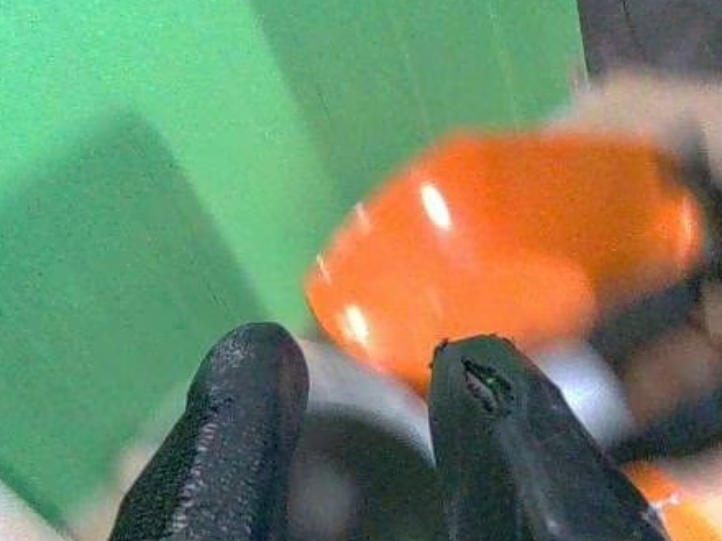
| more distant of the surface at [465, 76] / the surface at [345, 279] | The surface at [465, 76]. |
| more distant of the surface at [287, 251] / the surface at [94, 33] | The surface at [287, 251]. |
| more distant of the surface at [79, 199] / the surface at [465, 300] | The surface at [465, 300]. |
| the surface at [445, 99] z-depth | 483 mm. |
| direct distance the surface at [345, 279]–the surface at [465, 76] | 192 mm. |
